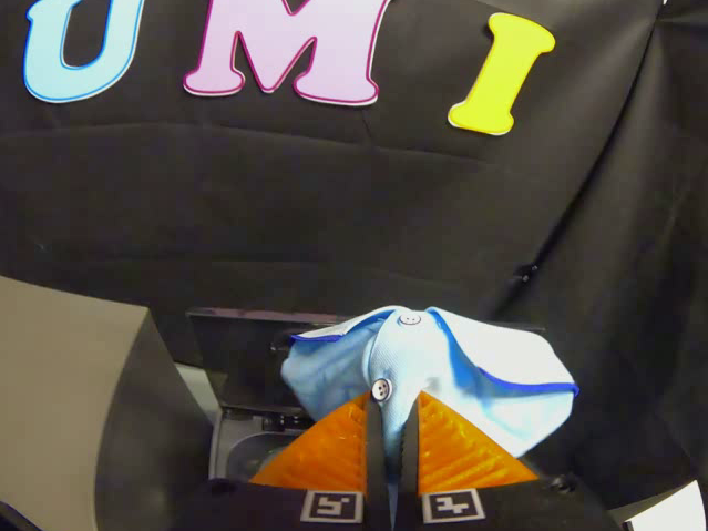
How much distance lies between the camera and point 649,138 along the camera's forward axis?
0.55m

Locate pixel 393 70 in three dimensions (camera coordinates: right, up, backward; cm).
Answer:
(6.0, 38.7, -54.3)

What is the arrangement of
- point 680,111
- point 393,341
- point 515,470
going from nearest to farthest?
point 515,470 → point 393,341 → point 680,111

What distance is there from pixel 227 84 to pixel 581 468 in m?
1.35

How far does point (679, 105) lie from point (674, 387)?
713mm

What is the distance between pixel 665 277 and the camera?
56.1cm

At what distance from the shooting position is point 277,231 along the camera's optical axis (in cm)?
76.3

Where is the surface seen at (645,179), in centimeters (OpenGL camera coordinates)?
(62.8, 21.2, -58.1)

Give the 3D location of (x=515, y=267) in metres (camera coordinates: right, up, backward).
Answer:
(0.429, -0.010, -0.902)

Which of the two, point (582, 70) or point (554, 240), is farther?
point (554, 240)

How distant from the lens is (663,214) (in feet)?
1.82

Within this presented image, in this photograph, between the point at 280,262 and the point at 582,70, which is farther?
the point at 280,262

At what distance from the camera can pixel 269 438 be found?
414 mm

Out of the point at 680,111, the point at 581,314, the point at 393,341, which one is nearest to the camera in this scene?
the point at 393,341

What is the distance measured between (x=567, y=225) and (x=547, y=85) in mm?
414

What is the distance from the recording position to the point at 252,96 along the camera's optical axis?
1.823ft

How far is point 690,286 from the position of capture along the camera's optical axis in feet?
1.65

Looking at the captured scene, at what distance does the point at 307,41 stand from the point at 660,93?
0.75 meters

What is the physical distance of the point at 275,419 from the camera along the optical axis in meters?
0.43

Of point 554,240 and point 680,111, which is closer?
point 680,111

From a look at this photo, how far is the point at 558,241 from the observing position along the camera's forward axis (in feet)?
2.72

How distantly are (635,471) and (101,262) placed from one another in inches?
58.06

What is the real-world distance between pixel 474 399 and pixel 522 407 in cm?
2.3
